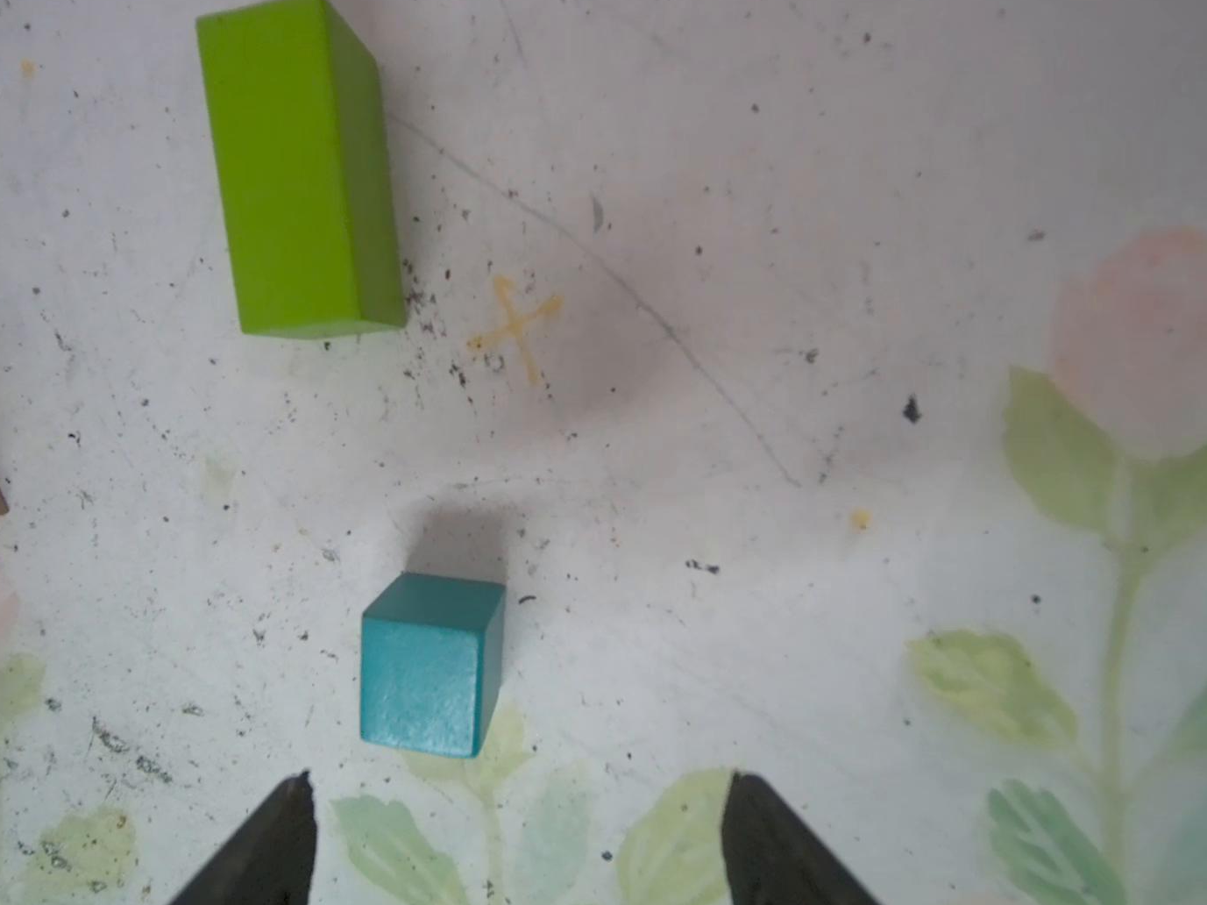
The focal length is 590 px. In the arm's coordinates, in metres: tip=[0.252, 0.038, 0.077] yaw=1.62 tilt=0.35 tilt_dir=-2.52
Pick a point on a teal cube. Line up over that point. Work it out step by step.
Teal cube: at (434, 620)
Going straight down, the gripper lands at: (561, 624)
Error right in the image ≈ -0.027 m
Error up in the image ≈ 0.010 m
Image right, in the arm's axes = (cos(yaw), sin(yaw)) = (cos(1.62), sin(1.62)) = (-0.049, 0.999)
Image up, in the arm's axes = (-sin(yaw), cos(yaw)) = (-0.999, -0.049)
Move = error right × image right + error up × image up = -0.027 × (-0.049, 0.999) + 0.010 × (-0.999, -0.049) = (-0.009, -0.027) m
New position = tip + move = (0.252, 0.038) + (-0.009, -0.027) = (0.243, 0.011) m
Distance to move = √((-0.009)² + (-0.027)²) = 0.028 m
Lined up already (within 0.02 m)? 0.028 ≥ 0.02, so no
